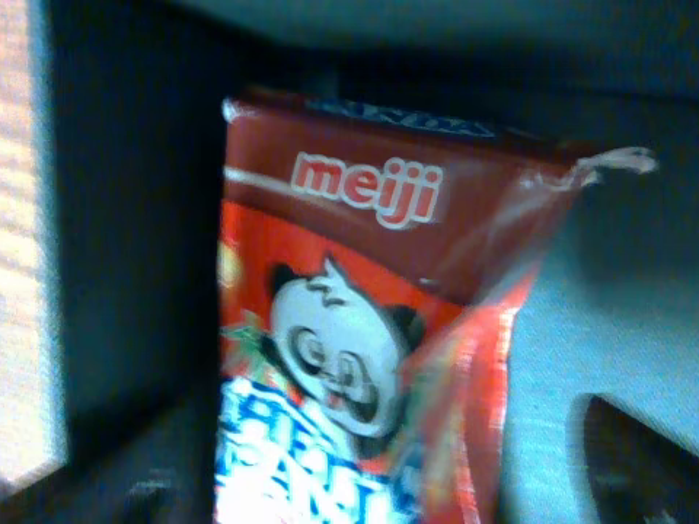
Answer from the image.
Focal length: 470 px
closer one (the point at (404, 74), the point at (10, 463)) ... the point at (404, 74)
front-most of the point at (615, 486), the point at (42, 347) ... the point at (615, 486)
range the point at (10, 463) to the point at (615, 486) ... 23.3 cm
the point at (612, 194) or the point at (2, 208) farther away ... the point at (2, 208)
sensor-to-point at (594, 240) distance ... 11.4 cm
